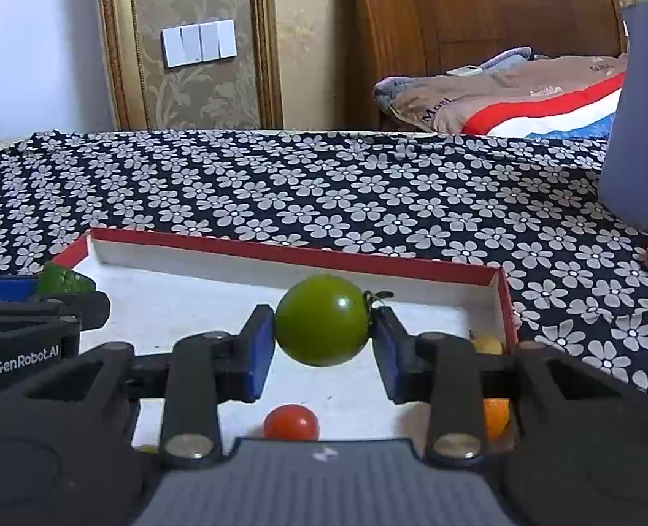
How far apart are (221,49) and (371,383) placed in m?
0.946

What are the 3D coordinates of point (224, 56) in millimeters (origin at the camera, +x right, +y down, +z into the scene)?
(-237, -481, 977)

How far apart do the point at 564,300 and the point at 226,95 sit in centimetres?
94.3

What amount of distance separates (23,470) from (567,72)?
1638 millimetres

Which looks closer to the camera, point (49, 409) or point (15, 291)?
point (49, 409)

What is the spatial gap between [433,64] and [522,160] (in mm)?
850

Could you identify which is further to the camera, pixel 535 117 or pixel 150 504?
pixel 535 117

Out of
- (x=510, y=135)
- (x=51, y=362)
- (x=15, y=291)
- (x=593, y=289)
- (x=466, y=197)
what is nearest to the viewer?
(x=51, y=362)

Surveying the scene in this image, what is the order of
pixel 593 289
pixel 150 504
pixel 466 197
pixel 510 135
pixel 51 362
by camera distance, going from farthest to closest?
pixel 510 135 → pixel 466 197 → pixel 593 289 → pixel 51 362 → pixel 150 504

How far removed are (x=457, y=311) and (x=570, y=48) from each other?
1860 millimetres

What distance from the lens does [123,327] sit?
29.9cm

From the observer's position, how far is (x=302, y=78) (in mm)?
1157

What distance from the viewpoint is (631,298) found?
29.5 centimetres

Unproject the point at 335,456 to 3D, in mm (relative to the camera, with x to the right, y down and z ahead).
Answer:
(2, 27, 60)

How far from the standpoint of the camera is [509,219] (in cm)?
40.6

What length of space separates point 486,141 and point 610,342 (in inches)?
14.43

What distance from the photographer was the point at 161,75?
92.5 cm

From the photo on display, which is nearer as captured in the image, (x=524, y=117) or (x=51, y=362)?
(x=51, y=362)

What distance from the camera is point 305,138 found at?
0.598m

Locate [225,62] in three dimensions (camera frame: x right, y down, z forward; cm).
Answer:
(-23.6, -47.2, 99.3)

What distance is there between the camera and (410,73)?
1.177 m

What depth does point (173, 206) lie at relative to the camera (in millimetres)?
454

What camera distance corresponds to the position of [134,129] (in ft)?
3.062
